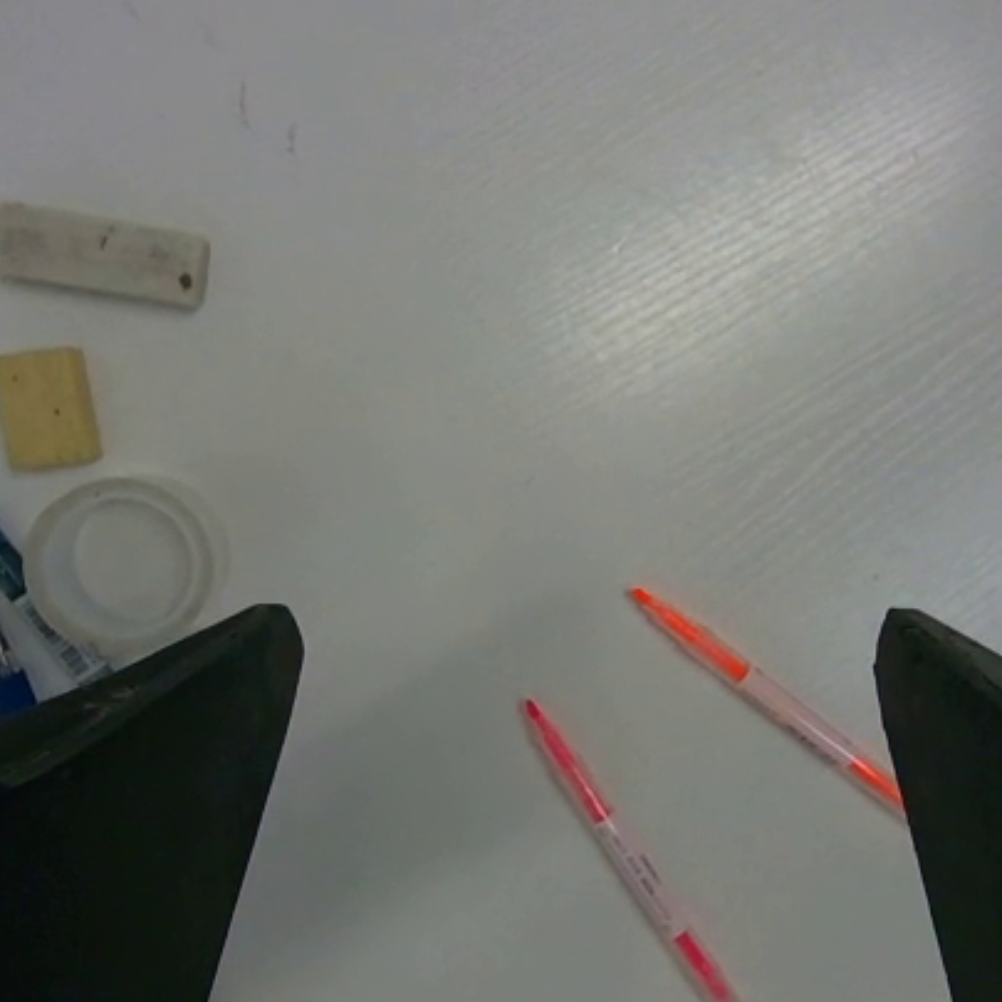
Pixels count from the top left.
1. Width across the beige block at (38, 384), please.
2.4 cm.
